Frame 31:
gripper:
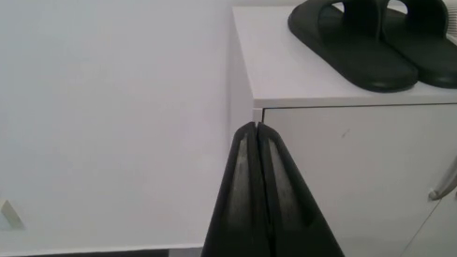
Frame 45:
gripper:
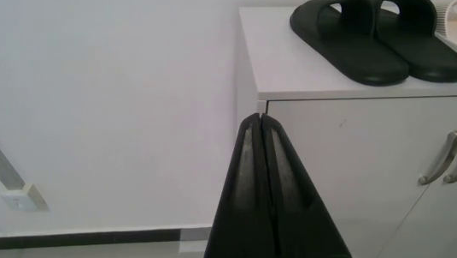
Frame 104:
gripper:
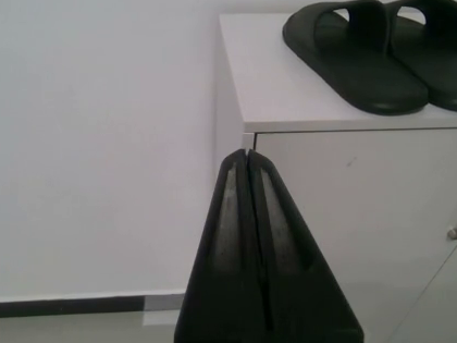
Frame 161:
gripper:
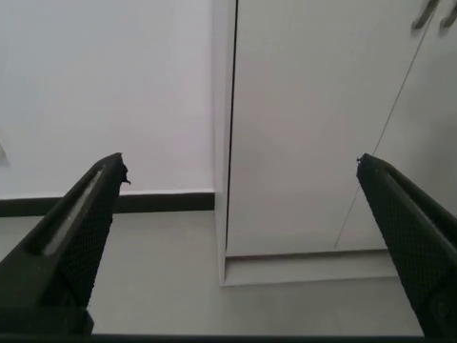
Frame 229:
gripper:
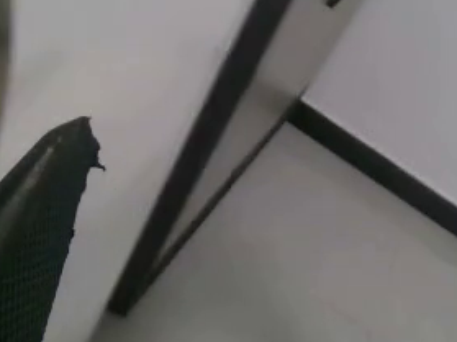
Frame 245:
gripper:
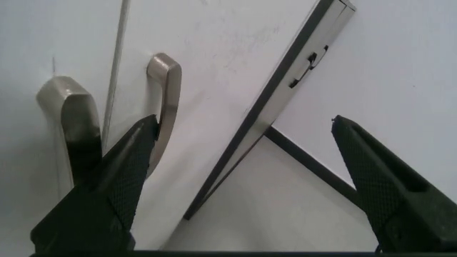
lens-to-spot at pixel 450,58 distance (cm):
64.2
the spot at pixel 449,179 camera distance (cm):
76.9
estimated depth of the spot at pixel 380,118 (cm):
78.3
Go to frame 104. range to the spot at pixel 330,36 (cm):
33.2
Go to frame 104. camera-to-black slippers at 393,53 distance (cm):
31.7
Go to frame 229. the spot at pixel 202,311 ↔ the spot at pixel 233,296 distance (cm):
6.1
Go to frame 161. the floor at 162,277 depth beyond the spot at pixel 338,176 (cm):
20.8
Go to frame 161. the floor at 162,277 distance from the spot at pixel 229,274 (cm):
15.8
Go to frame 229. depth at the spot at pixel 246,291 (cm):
97.2
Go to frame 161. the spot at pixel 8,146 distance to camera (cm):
68.5
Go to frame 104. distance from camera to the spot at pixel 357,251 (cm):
35.0
